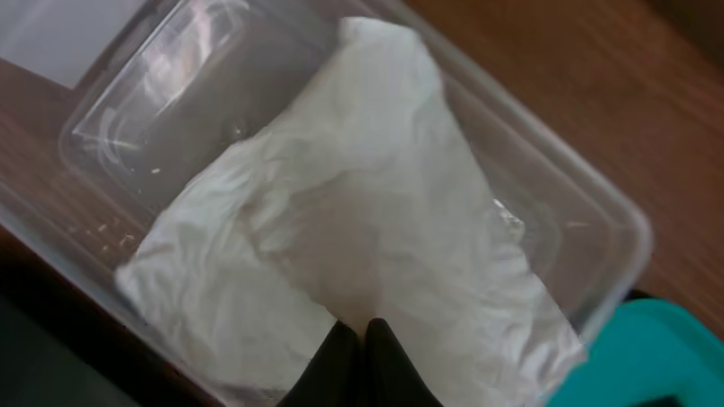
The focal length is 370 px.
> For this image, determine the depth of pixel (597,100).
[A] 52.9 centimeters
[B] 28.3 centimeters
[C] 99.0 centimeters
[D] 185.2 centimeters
B
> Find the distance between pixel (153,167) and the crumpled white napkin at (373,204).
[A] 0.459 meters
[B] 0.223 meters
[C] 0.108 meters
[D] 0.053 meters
B
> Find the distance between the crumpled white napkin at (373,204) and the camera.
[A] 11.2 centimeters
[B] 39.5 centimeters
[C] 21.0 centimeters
A
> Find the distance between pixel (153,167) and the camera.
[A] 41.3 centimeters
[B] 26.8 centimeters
B
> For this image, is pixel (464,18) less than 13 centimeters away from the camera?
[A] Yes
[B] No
B
